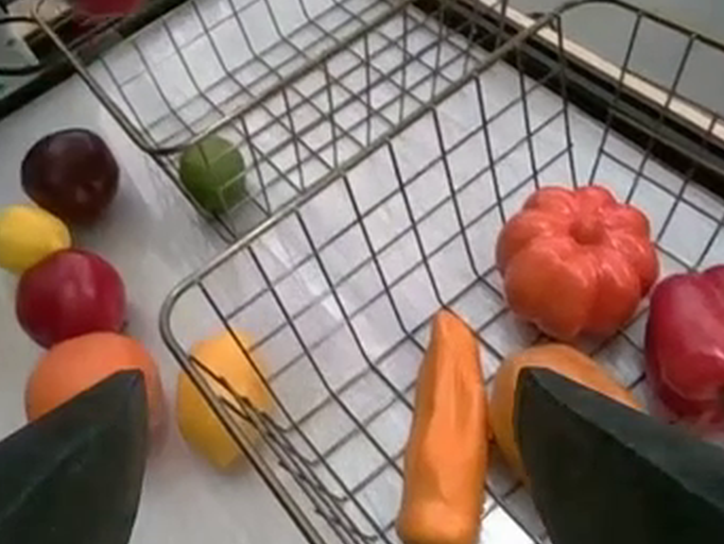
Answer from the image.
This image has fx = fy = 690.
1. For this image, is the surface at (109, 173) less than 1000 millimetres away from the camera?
yes
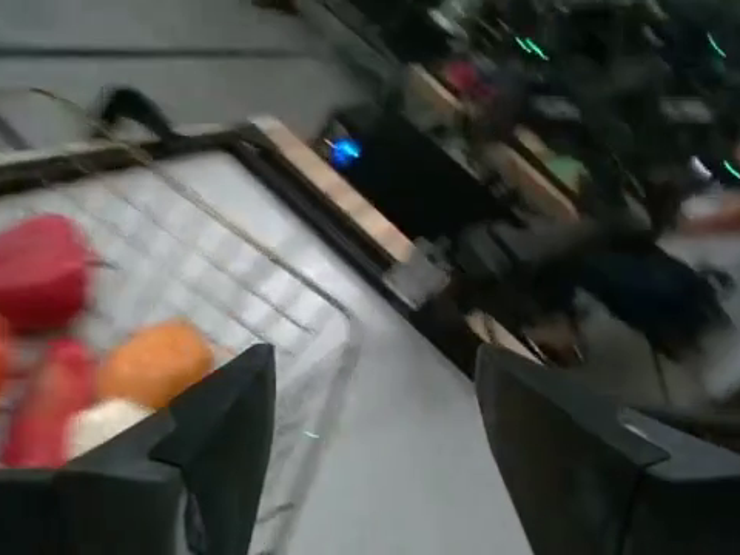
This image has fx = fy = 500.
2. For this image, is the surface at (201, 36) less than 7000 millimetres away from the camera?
yes
